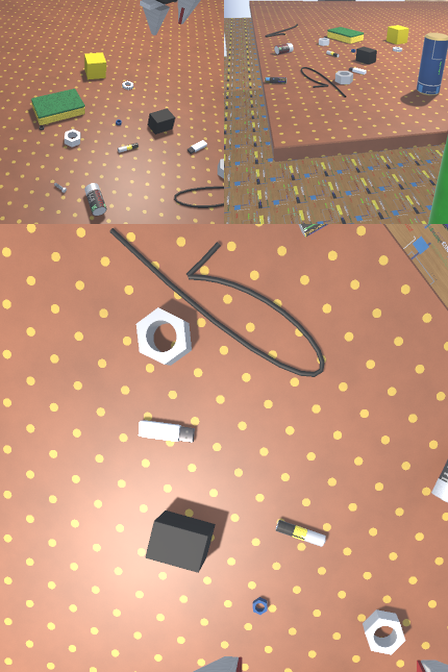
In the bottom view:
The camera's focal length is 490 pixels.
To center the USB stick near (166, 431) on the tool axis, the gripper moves 12 cm to the left and 5 cm up.
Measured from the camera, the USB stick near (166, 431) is 42 cm away.
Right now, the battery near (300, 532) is 29 cm from the gripper tips.
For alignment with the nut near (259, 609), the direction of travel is left.
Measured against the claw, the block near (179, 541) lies left.
